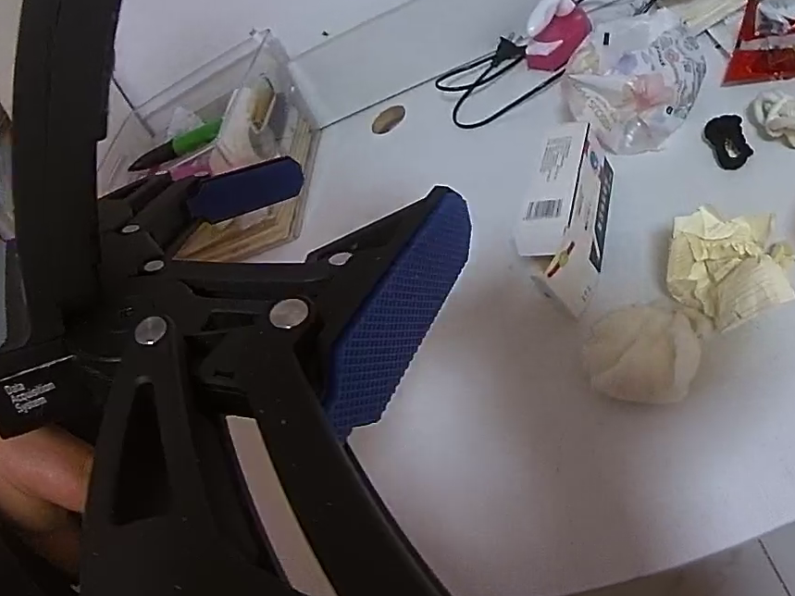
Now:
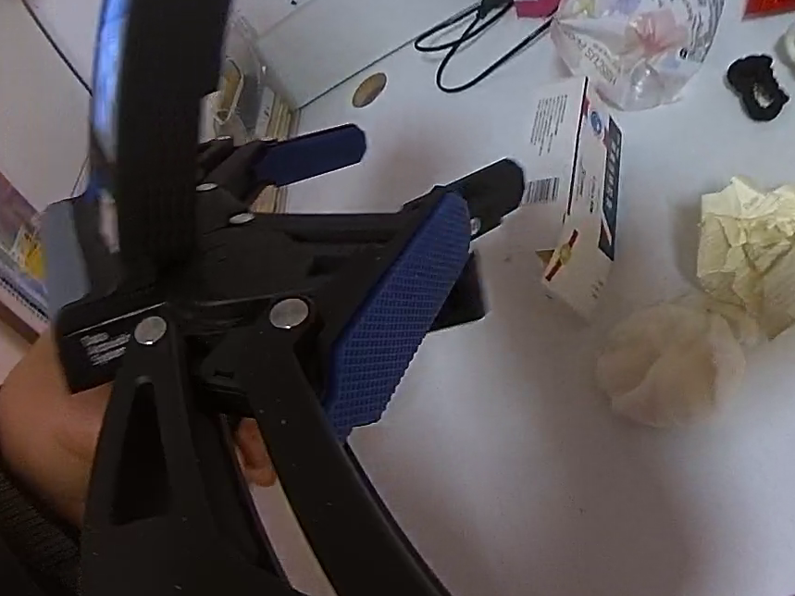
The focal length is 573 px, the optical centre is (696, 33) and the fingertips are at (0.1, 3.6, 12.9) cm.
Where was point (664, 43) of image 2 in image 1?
[654, 101]
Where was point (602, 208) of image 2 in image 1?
[593, 229]
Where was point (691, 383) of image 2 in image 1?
[656, 366]
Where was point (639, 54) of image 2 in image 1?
[633, 108]
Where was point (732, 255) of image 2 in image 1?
[696, 268]
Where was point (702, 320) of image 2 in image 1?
[669, 318]
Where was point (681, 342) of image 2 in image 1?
[651, 335]
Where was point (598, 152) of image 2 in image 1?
[594, 184]
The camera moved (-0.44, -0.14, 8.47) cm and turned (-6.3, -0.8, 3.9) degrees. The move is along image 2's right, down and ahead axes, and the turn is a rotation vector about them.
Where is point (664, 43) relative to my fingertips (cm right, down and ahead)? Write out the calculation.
In image 1: (654, 101)
Lens distortion: small
Without the rotation = (654, 101) rotated by (6.3, 0.8, -3.9) degrees = (665, 40)
Disparity in y = 40 - 43 = -3 px, too small to triangulate
Estimated depth: about 38.5 cm
Right of the camera = (x - centre x) * depth / focal length = (664 - 696) * 38.5 / 573 = -2.2 cm
Down from the camera = (y - centre y) * depth / focal length = (43 - 33) * 38.5 / 573 = 0.7 cm
From the fingertips = (right, down, depth) - fingertips = (-2.2, 0.7, 38.5) - (0.1, 3.6, 12.9) = (-2.3, -2.9, 25.6) cm
Would the fingertips close on that exact spot? no
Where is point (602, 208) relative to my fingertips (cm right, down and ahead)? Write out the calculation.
In image 1: (593, 229)
Lens distortion: too large to triangulate
Estimated depth: about 32.7 cm
Right of the camera: about -5.6 cm
Down from the camera: about 10.5 cm
From the fingertips = (right, down, depth) - fingertips = (-5.6, 10.5, 32.7) - (0.1, 3.6, 12.9) = (-5.7, 6.9, 19.8) cm
Would the fingertips close on that exact spot? no
